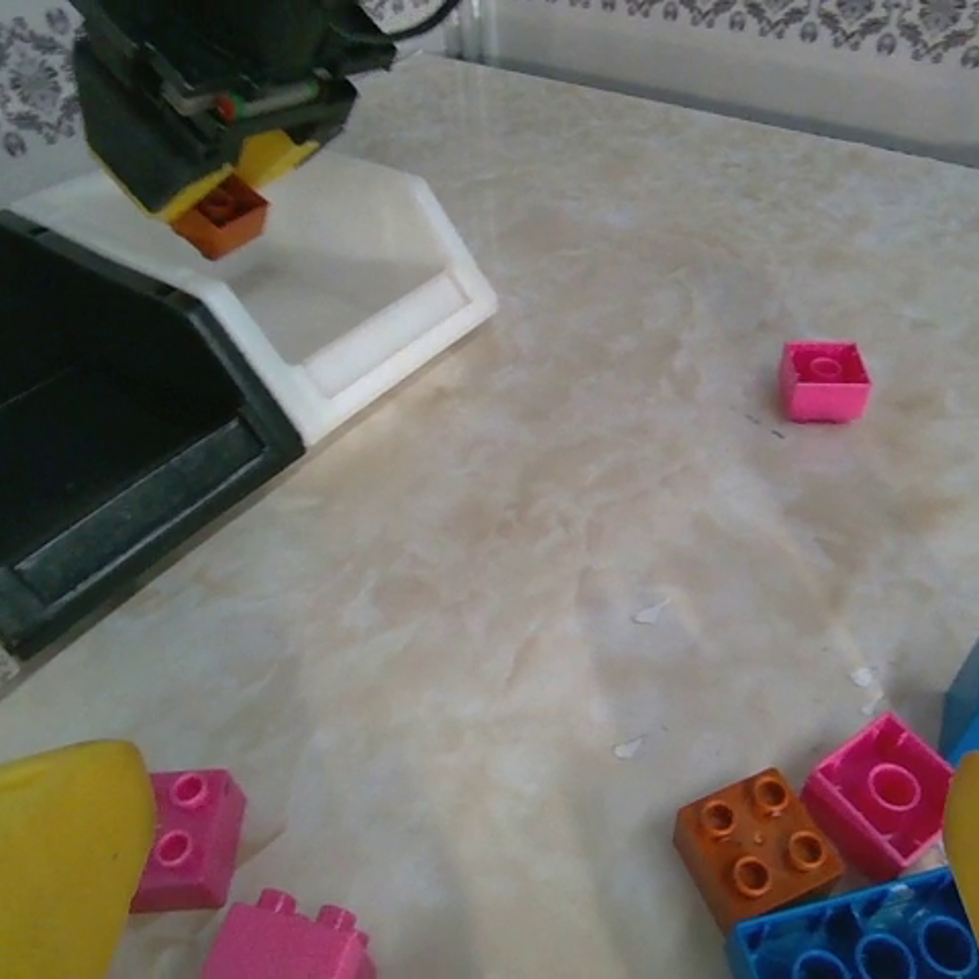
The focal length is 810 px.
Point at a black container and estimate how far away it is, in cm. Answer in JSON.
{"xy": [88, 417], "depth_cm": 36.8}
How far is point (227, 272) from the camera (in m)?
0.448
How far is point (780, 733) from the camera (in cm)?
25.0
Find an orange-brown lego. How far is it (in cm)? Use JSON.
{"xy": [753, 851], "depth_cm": 20.6}
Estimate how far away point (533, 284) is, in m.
0.442
